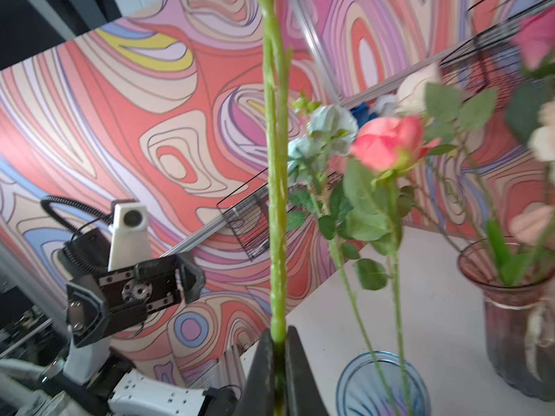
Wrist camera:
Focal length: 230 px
Figure out whether point (331, 32) or point (418, 113) is nearer the camera.
point (418, 113)
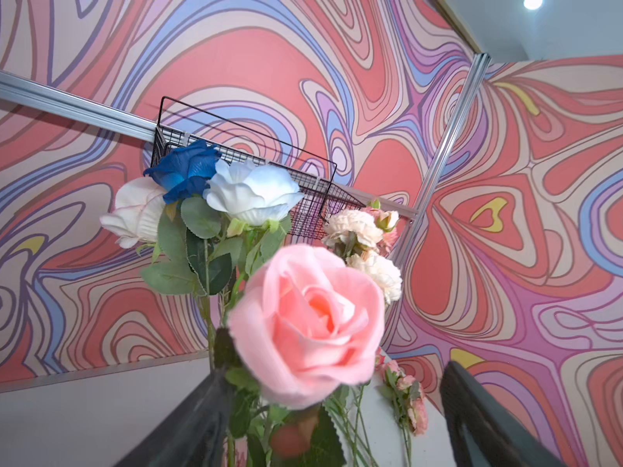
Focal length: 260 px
Figure out whether point (342, 237) or point (331, 29) is nearer the camera.
point (342, 237)
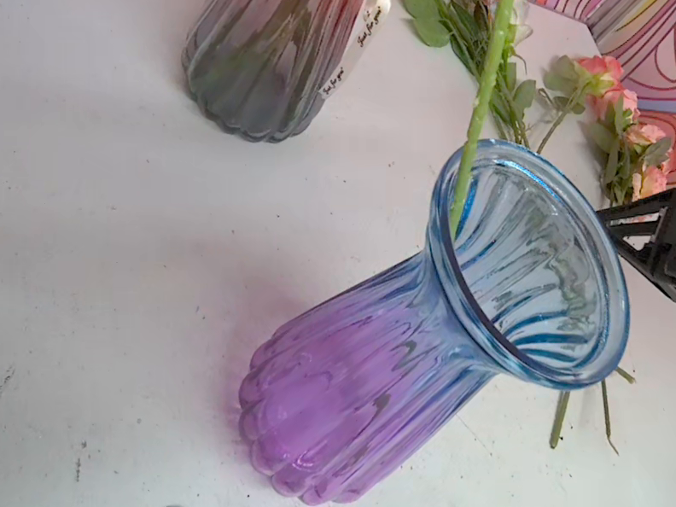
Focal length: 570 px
Figure out whether point (102, 298) or point (467, 75) is nearer the camera.
point (102, 298)
